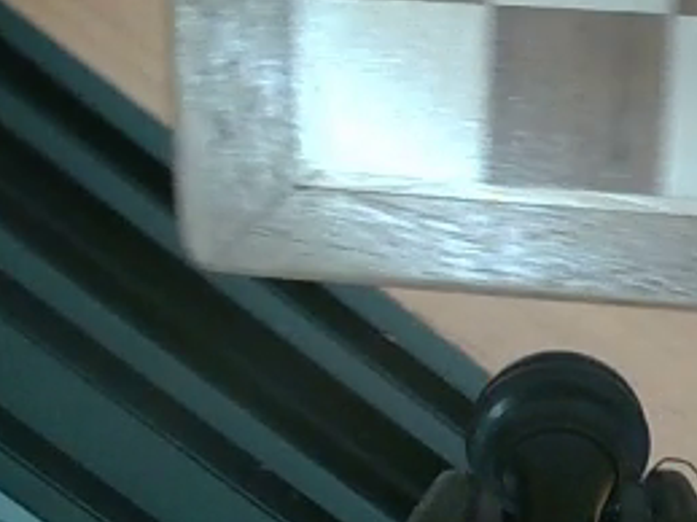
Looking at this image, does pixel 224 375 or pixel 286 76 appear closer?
pixel 286 76

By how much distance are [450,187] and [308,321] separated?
62 mm

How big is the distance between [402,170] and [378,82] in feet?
0.05

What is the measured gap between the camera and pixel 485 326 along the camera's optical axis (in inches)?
8.50

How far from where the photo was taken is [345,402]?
23.5 cm

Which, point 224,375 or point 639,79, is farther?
point 224,375

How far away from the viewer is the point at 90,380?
0.818 feet

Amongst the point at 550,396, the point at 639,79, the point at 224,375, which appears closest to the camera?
the point at 550,396

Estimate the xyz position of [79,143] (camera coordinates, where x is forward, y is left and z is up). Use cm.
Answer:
(23.1, 5.5, 2.5)

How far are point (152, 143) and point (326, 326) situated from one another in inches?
2.07

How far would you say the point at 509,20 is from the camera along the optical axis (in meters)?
0.17

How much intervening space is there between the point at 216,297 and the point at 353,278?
0.05m

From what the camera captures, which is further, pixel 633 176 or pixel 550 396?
pixel 633 176

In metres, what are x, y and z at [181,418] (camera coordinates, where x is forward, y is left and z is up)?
(0.247, 0.035, -0.034)

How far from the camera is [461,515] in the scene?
0.260 ft

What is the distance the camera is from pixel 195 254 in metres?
0.20

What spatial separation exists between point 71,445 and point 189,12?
0.12 m

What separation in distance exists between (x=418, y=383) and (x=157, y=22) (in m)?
0.09

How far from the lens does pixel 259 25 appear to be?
180 millimetres

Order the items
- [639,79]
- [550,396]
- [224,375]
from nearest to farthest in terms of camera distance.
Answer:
[550,396] < [639,79] < [224,375]

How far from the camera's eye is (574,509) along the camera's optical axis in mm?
86

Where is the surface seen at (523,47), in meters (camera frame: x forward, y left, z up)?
(0.168, -0.028, 0.035)

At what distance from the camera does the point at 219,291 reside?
0.23m
